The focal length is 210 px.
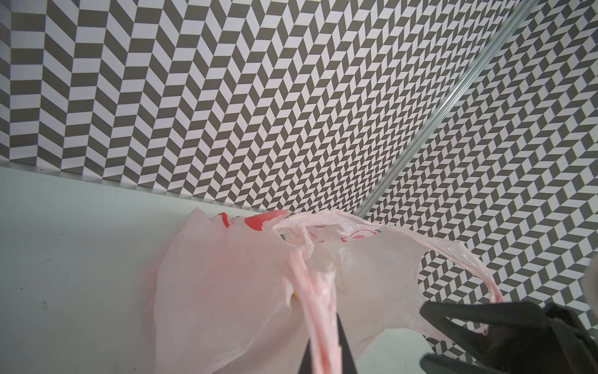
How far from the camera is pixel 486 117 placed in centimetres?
63.7

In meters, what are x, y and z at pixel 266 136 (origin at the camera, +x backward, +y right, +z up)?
(-0.495, -0.116, 0.141)

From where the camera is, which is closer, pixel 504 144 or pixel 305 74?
pixel 305 74

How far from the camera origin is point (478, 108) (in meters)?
0.65

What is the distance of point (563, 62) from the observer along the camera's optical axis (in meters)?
0.54

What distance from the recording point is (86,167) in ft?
1.20

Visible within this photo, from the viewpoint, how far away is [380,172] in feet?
2.59

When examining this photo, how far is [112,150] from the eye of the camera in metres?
0.37

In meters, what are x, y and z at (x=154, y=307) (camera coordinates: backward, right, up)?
(-0.283, -0.222, -0.137)

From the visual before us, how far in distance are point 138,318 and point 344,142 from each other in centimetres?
55.9

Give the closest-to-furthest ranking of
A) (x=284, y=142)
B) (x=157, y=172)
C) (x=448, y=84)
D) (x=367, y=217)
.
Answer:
(x=157, y=172) < (x=284, y=142) < (x=448, y=84) < (x=367, y=217)

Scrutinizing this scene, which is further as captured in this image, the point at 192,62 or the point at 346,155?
the point at 346,155

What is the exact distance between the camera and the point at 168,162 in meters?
0.43

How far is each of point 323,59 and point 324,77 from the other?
0.108 feet

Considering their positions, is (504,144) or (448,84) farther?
(448,84)

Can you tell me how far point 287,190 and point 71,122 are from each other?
0.43 meters

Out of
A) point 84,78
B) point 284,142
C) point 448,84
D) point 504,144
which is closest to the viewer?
point 84,78

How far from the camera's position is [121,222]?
1.112ft

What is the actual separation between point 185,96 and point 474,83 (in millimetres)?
820

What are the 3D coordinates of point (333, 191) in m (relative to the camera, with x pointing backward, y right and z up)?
(-0.724, 0.063, 0.028)

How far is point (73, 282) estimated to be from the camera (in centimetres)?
25.5

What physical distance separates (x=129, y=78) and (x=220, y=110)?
0.14 metres

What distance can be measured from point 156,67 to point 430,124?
76.7 centimetres
